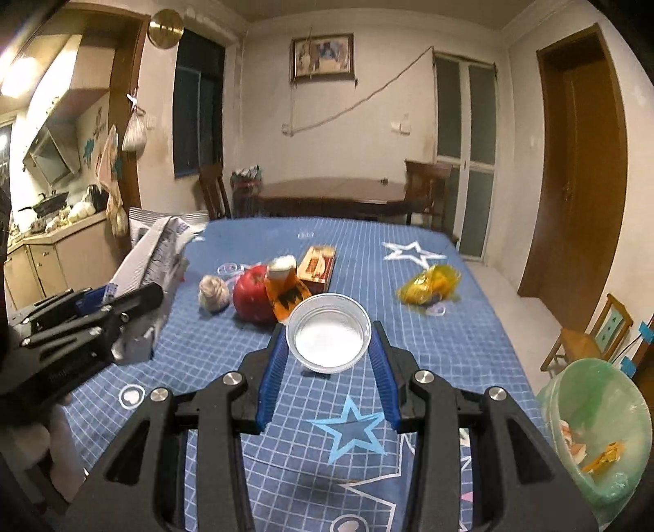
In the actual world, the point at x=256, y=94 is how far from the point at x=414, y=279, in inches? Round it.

99 in

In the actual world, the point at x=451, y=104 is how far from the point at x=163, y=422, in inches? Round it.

99 in

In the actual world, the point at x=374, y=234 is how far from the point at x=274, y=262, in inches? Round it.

16 in

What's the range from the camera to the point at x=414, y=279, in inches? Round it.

14 in

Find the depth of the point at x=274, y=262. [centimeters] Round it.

30 cm

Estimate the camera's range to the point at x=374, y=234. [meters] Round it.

0.66 m

